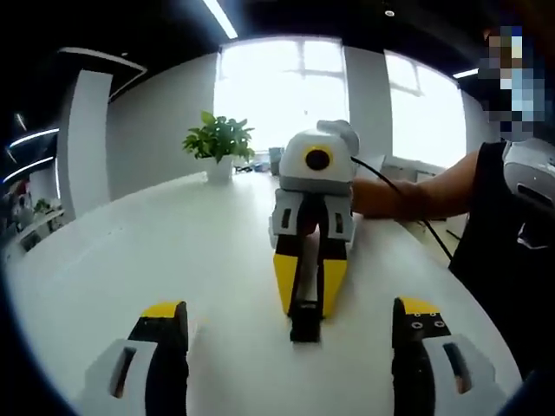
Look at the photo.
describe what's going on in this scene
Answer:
a wide-angle view looks across a white table in a bright indoor space, with a gripper's yellow, black and grey fingers at the bottom edge. a person in a black sleeveless top is on the right, reaching toward a white, black and yellow handheld device in the middle. a leafy plant sits near the far end of the table, with big bright windows behind it.
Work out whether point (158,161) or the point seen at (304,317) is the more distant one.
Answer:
Point (158,161)
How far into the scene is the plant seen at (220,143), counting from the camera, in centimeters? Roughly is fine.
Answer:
75 centimetres
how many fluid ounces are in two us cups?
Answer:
two us cups is 16 fluid ounces.
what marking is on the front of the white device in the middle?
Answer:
it has a yellow ring around a dark round center.
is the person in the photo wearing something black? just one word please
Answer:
yes
